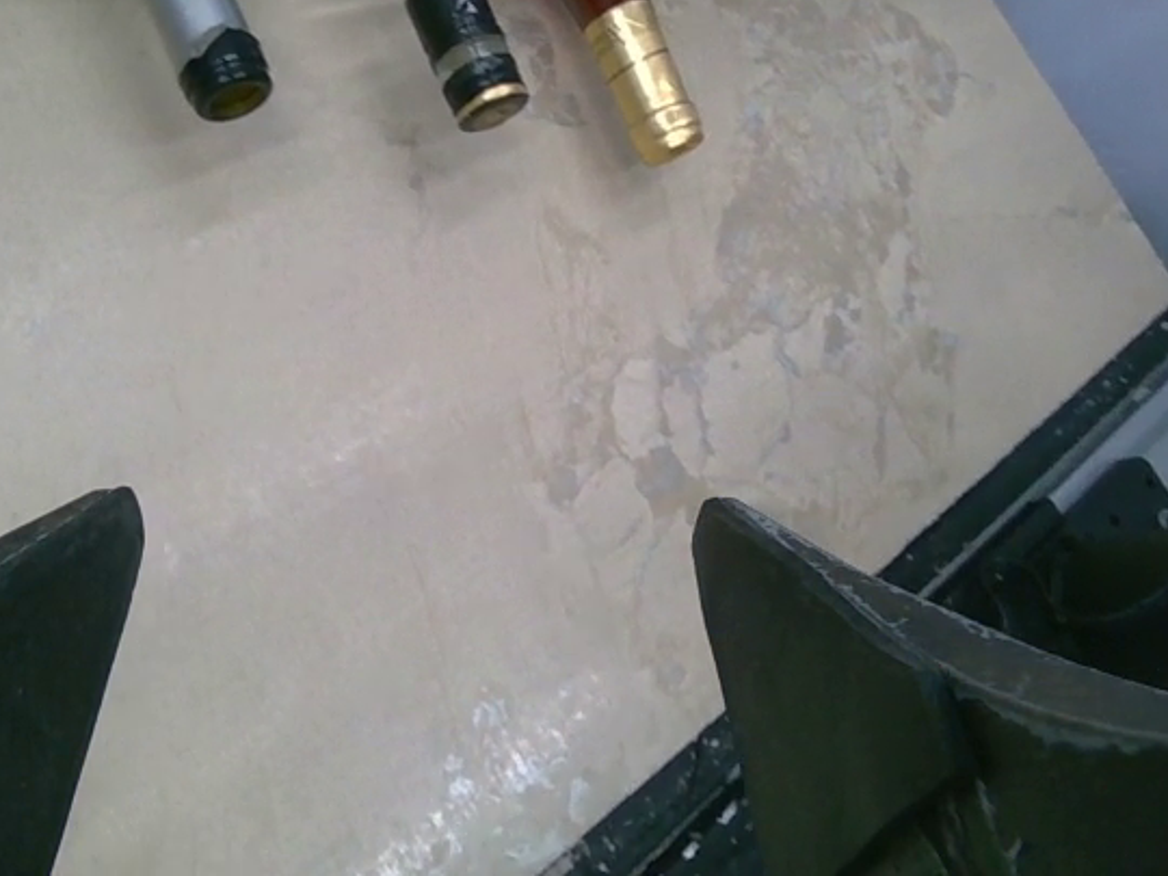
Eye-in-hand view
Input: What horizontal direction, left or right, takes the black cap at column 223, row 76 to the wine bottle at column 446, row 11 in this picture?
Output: right
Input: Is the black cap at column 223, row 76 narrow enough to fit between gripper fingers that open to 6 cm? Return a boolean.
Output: true
